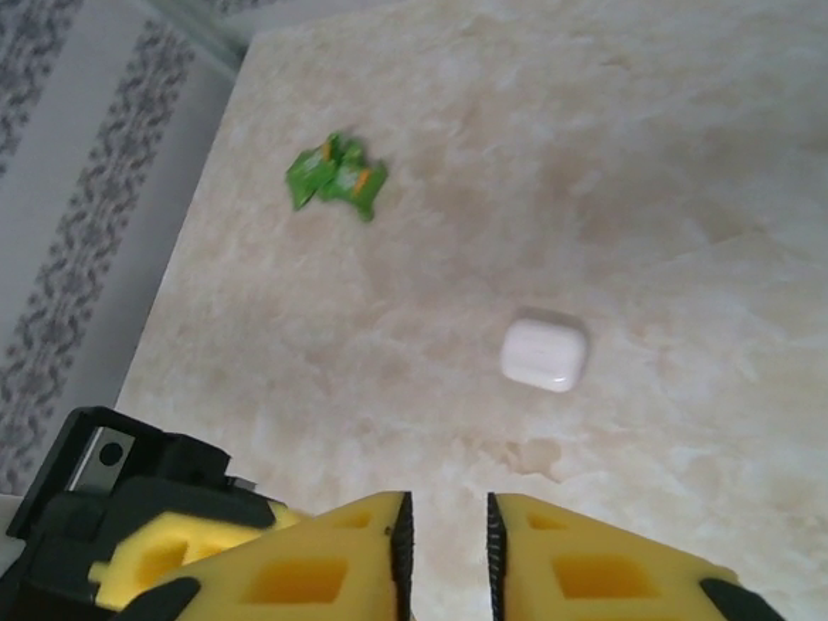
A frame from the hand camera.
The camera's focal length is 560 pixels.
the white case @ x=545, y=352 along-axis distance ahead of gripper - 10.1 in
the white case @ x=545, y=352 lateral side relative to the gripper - Right
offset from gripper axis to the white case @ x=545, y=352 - Right 2.6 in; down 4.6 in
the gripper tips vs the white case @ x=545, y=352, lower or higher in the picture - Lower
